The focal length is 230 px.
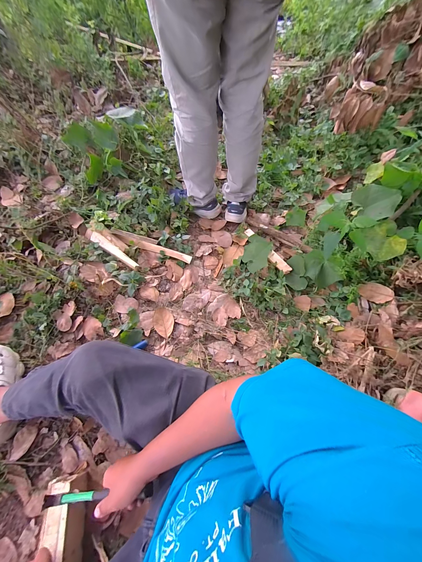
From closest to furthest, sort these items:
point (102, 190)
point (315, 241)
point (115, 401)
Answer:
point (115, 401) < point (315, 241) < point (102, 190)

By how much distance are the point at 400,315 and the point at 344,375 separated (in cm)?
29.1

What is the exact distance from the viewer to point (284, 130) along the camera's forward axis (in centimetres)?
145.7

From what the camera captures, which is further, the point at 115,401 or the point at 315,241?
the point at 315,241

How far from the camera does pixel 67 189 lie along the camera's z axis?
3.843ft

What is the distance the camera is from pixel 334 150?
1146mm

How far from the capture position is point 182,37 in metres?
0.571

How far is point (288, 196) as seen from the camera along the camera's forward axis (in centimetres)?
108.7

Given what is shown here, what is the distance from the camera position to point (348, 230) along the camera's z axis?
0.629 metres

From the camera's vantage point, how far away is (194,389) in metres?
0.467

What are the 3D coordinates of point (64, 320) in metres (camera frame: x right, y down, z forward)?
(-0.529, 0.144, 0.814)

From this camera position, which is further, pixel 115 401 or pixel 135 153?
pixel 135 153

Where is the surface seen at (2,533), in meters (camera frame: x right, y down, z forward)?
(-0.525, 0.636, 0.569)

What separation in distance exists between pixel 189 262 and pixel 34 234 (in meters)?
0.639

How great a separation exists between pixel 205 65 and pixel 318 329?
848mm

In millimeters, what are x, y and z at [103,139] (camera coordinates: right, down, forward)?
(-524, -692, 1104)

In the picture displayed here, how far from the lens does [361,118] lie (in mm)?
1034

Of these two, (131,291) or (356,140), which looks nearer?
(131,291)

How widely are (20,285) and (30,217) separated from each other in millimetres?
381

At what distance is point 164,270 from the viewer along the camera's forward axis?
962 millimetres

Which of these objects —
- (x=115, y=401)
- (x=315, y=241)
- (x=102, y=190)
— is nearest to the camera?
(x=115, y=401)

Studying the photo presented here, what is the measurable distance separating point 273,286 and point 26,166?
145.8cm

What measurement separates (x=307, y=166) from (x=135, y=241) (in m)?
0.964
